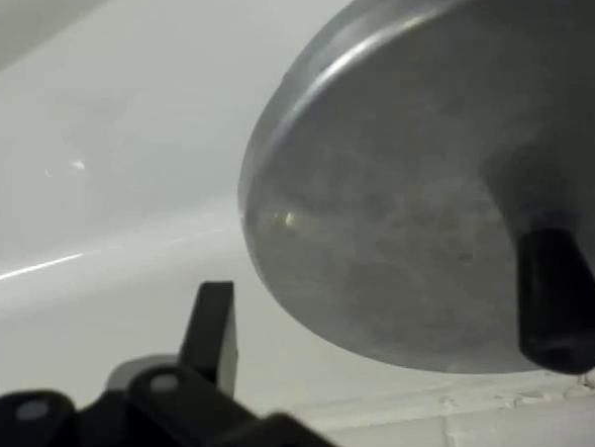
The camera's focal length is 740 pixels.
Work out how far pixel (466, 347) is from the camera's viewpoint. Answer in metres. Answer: Approx. 0.228 meters
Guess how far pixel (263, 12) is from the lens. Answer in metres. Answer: Approx. 0.280 meters
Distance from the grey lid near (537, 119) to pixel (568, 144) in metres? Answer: Approx. 0.011 meters
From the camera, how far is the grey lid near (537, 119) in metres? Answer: Approx. 0.161 meters
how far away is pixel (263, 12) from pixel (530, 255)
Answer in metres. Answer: Approx. 0.148 meters
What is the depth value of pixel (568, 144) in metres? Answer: Approx. 0.166 meters
